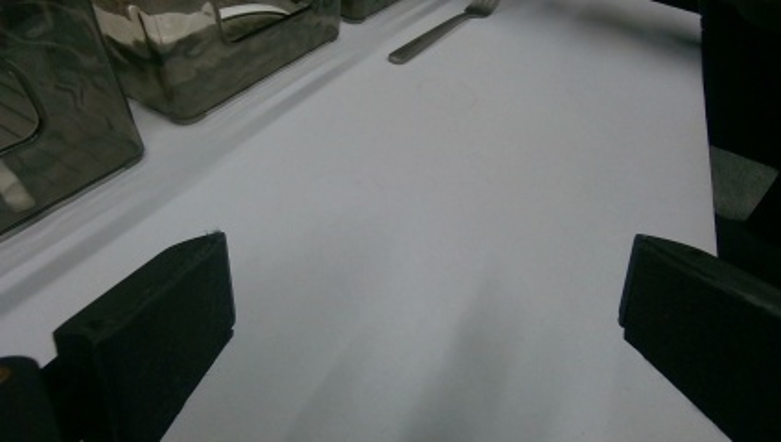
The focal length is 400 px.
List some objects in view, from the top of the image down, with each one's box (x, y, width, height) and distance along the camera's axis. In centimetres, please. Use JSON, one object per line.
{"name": "transparent gray plastic bin", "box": [0, 0, 144, 234], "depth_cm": 15.4}
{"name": "transparent gray plastic bin", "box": [92, 0, 249, 123], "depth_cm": 19.0}

